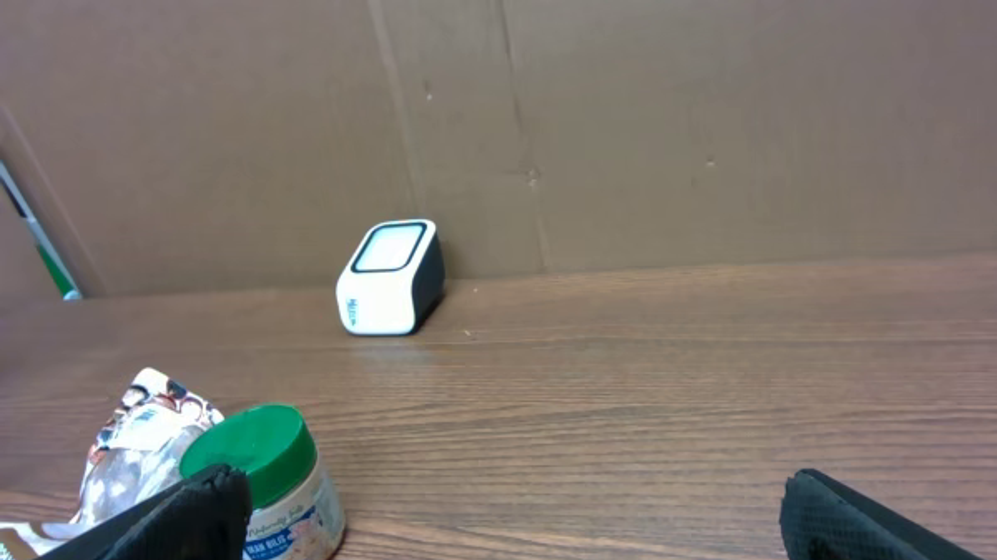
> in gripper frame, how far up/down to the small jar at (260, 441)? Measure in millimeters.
down 123 millimeters
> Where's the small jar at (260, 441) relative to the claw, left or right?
left
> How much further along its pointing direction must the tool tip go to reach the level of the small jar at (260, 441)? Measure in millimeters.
around 162 millimeters
